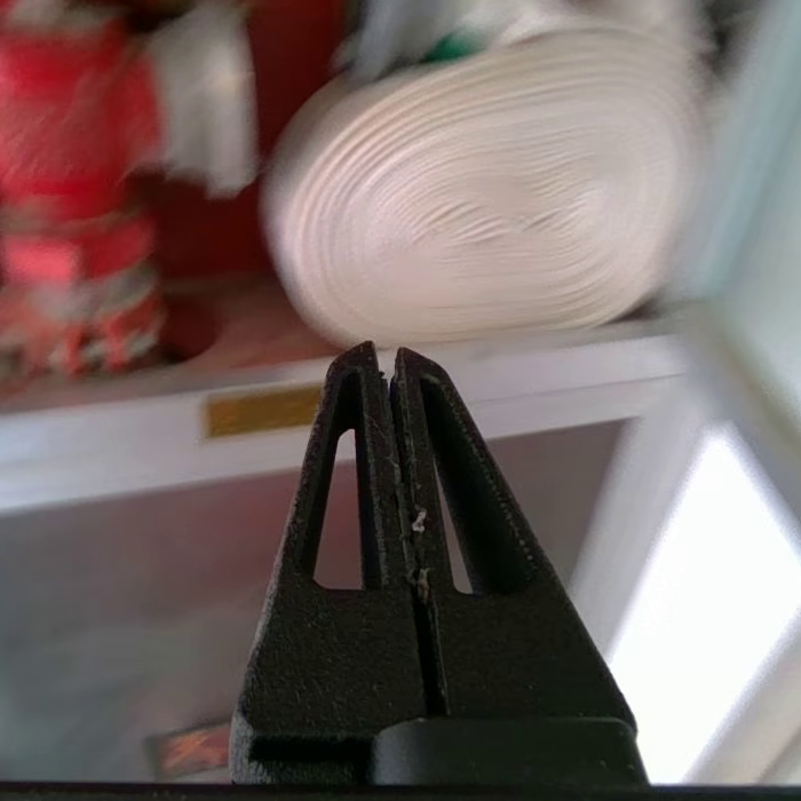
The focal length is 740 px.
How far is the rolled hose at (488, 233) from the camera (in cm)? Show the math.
Physical size ≈ 18.2 cm
Edge pixels: (471, 55), (499, 332)
Size in the image = √((499 − 471)² + (332 − 55)²) = 278 px
Depth = focal length × physical size ÷ size in the image = 740 × 18.2 ÷ 278 = 48.4 cm
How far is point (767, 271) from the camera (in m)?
0.44
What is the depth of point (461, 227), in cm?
48.2
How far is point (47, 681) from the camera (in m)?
0.60
